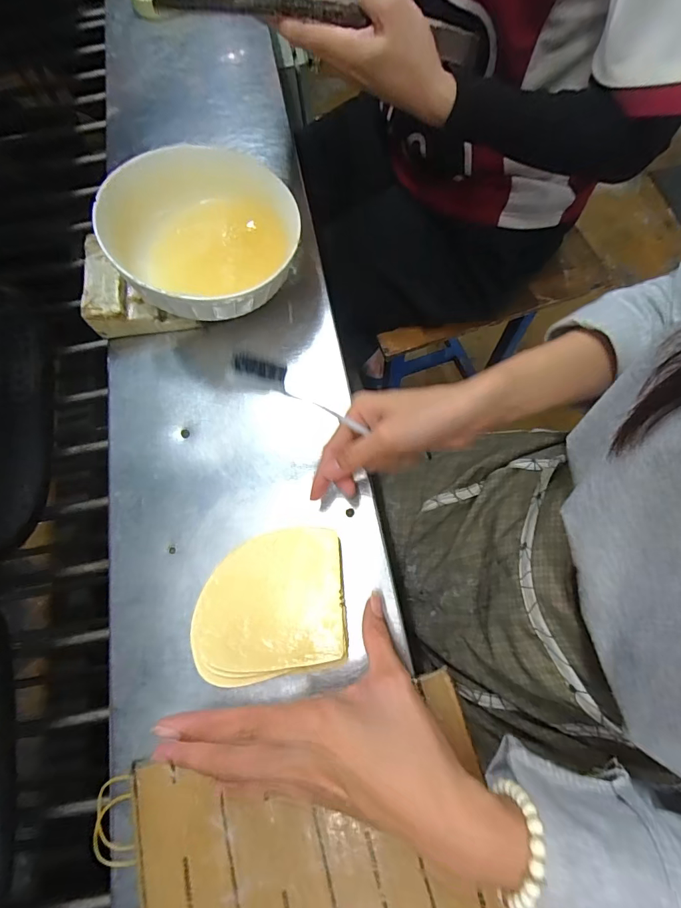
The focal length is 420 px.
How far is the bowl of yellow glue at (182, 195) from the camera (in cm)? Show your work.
Edges: (92, 230), (301, 230)
Real size ≈ 19.9 cm
Size in pixels = 301 - 92 = 209 px
Distance = focal length * real size / size in pixels = 420 * 19.9 / 209 = 40.0 cm
